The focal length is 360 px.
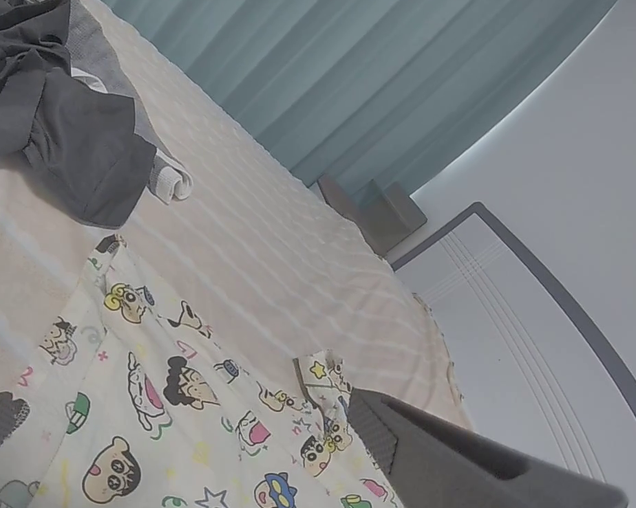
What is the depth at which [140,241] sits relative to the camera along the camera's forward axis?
36.6 centimetres

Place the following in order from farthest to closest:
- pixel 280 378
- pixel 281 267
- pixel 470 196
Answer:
pixel 470 196
pixel 281 267
pixel 280 378

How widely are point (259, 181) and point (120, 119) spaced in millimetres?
568

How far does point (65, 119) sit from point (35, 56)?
77mm

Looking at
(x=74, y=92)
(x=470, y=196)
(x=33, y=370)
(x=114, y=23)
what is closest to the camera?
(x=33, y=370)

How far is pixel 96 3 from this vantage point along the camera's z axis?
2.569ft

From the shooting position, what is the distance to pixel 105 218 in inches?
12.72

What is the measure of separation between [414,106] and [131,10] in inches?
47.67

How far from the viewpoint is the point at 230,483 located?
27.9cm

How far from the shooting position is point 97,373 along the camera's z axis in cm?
22.8

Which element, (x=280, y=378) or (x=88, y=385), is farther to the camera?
(x=280, y=378)

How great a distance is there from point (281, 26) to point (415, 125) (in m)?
0.72

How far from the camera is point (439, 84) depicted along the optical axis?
4.821 ft

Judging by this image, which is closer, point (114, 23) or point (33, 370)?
point (33, 370)

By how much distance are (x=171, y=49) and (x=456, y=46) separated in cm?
115.6

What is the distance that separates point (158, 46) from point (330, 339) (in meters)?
1.21

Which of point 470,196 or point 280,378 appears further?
point 470,196

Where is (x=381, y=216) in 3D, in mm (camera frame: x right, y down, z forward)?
(285, -160, 1646)

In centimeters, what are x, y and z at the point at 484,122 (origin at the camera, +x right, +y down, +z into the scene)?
(78.8, -56.4, 160.7)

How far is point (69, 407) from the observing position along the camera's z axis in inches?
7.65

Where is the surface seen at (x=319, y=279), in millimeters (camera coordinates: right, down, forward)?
(3, 53, 766)

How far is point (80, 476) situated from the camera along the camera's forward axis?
17.6 centimetres

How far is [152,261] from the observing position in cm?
36.5
